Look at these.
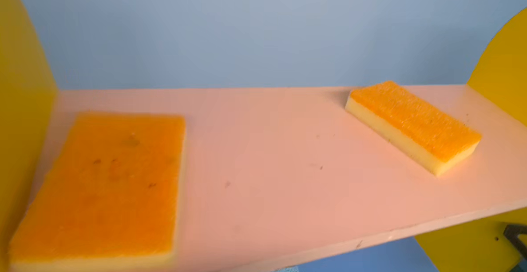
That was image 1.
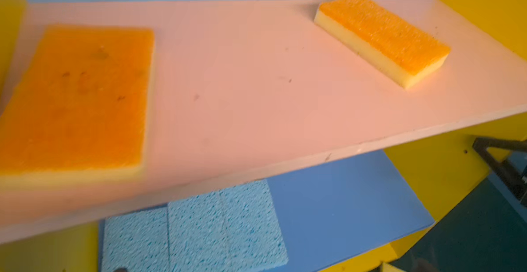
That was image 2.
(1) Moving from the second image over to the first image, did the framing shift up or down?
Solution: up
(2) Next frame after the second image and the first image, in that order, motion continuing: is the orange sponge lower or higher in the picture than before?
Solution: lower
